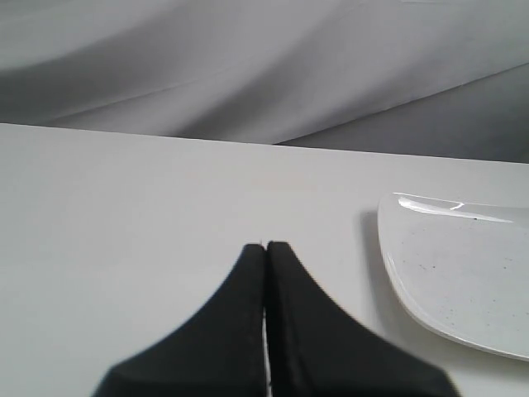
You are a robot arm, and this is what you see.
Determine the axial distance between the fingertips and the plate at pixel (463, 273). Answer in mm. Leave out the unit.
241
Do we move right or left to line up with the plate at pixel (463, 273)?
right
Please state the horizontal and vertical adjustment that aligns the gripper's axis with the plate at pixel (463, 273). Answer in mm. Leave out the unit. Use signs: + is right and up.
192, -152
